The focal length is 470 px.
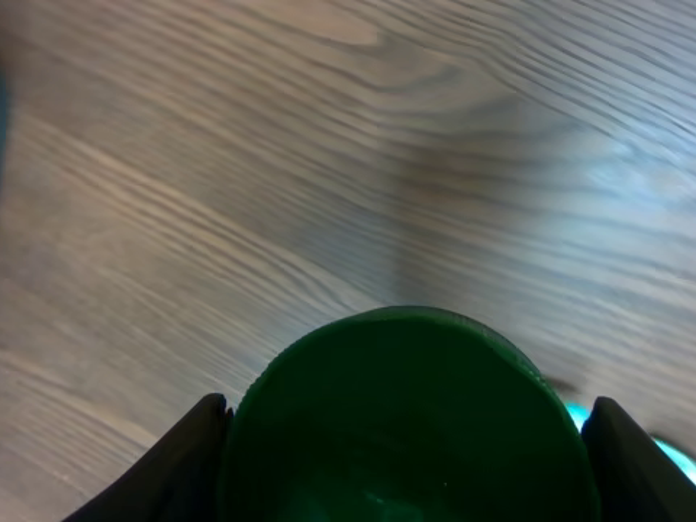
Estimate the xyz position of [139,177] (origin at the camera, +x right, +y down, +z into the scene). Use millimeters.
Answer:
(-120, -48, 280)

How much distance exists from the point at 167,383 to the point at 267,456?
25.7 centimetres

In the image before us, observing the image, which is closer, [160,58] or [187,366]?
[160,58]

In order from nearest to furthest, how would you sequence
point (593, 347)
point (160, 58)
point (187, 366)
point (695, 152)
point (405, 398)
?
1. point (405, 398)
2. point (695, 152)
3. point (593, 347)
4. point (160, 58)
5. point (187, 366)

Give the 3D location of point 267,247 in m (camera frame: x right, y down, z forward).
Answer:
(-0.044, -0.008, 0.266)

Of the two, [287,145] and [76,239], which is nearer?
[287,145]

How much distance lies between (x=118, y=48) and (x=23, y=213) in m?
0.125

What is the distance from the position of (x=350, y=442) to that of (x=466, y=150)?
0.181 metres

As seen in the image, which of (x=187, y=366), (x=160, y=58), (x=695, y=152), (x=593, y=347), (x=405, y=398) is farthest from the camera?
(x=187, y=366)

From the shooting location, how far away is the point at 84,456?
34.5 cm

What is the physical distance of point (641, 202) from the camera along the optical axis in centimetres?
20.7

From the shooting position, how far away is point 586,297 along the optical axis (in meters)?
0.223

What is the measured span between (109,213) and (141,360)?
9.5 centimetres

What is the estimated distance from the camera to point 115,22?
0.263 m

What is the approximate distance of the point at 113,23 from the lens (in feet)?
0.864

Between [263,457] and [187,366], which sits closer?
[263,457]

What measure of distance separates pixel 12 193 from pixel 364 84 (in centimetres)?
23.7

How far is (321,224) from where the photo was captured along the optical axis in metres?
0.254

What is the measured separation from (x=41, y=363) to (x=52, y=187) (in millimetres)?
125

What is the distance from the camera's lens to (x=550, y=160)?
8.46 inches

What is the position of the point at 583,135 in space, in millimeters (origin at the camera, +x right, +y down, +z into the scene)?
(108, -58, 209)

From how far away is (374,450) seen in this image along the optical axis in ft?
0.242

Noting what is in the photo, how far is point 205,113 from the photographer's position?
0.260 meters
